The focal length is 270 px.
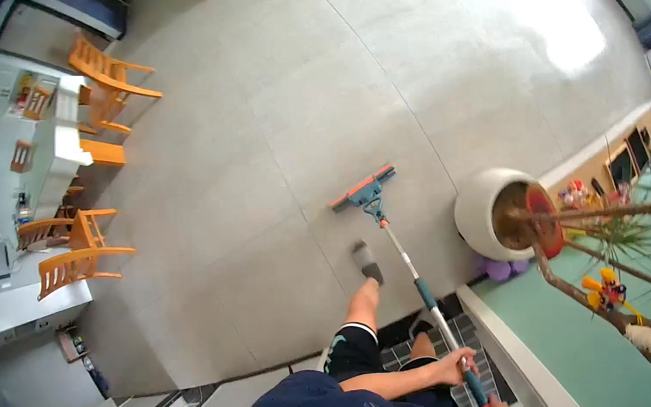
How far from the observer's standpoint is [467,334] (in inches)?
49.87

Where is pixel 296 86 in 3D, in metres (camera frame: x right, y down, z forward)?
(-0.179, -0.685, 1.453)

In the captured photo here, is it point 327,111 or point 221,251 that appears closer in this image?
point 327,111

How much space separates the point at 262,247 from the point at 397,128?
1.041m

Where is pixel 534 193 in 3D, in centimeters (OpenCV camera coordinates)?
(66.6, -4.8, 66.3)

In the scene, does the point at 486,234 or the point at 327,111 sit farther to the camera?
the point at 327,111

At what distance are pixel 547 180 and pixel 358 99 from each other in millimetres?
1126

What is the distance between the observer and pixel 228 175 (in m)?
1.590

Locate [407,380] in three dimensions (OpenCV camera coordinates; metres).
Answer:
(0.170, 0.374, 0.455)

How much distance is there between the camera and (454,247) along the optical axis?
49.12 inches

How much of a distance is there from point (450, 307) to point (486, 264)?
1.226 metres

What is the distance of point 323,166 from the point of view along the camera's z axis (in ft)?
4.774

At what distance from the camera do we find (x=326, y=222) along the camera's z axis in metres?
1.474

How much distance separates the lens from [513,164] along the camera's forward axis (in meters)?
1.147

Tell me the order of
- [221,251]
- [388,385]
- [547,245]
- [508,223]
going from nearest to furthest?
[388,385] < [547,245] < [508,223] < [221,251]

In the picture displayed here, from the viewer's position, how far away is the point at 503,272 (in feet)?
3.390

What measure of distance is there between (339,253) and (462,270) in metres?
0.688

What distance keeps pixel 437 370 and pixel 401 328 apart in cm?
93.6

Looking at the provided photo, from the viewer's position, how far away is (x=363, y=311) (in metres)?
0.860

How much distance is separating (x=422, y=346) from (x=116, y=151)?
2656 millimetres

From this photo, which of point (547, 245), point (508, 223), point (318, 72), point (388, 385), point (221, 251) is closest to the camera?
point (388, 385)

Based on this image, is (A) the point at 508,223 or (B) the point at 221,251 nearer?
(A) the point at 508,223

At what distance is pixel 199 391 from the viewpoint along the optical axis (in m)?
1.693
